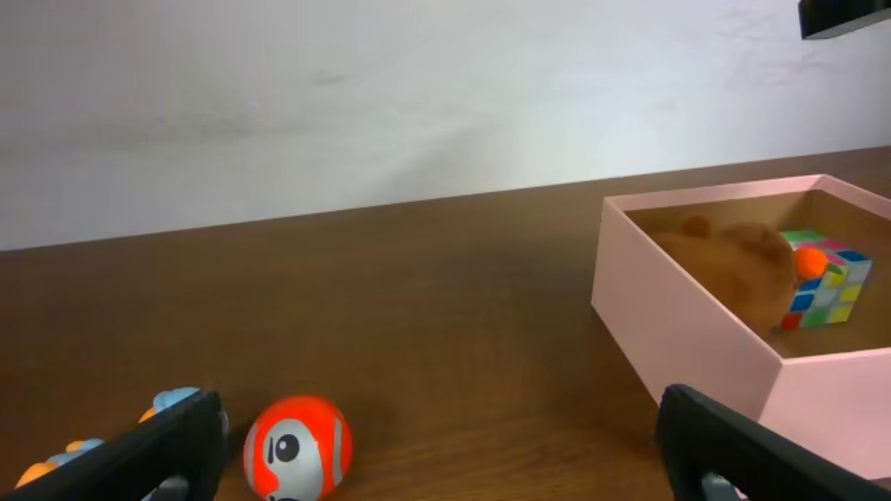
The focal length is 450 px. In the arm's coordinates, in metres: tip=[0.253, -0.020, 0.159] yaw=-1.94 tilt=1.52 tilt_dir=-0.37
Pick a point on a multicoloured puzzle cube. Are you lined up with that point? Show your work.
Multicoloured puzzle cube: pixel (827, 294)
Where the gripper would land if lowered vertically: below the image
Gap right in the image ≈ 0.273 m
Gap up in the image ≈ 0.208 m
Image right, in the arm's axes = (cos(yaw), sin(yaw)) = (cos(-1.94), sin(-1.94)) = (-0.361, -0.933)
Image up, in the arm's axes = (-sin(yaw), cos(yaw)) = (0.933, -0.361)
Move = gap right * image right + gap up * image up = 0.273 * (-0.361, -0.933) + 0.208 * (0.933, -0.361) = (0.096, -0.330) m
New position = tip + move = (0.253, -0.020) + (0.096, -0.330) = (0.349, -0.350) m
Length of the move = sqrt(0.096^2 + (-0.330)^2) = 0.344 m
Lined up (within 0.02 m)? 0.344 >= 0.02, so no
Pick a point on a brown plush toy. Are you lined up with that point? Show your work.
Brown plush toy: pixel (738, 259)
Where the gripper would land if lowered vertically: below the image
Gap right in the image ≈ 0.190 m
Gap up in the image ≈ 0.194 m
Image right, in the arm's axes = (cos(yaw), sin(yaw)) = (cos(-1.94), sin(-1.94)) = (-0.361, -0.933)
Image up, in the arm's axes = (-sin(yaw), cos(yaw)) = (0.933, -0.361)
Move = gap right * image right + gap up * image up = 0.190 * (-0.361, -0.933) + 0.194 * (0.933, -0.361) = (0.112, -0.247) m
New position = tip + move = (0.253, -0.020) + (0.112, -0.247) = (0.365, -0.267) m
Length of the move = sqrt(0.112^2 + (-0.247)^2) = 0.271 m
Lined up (within 0.02 m)? 0.271 >= 0.02, so no
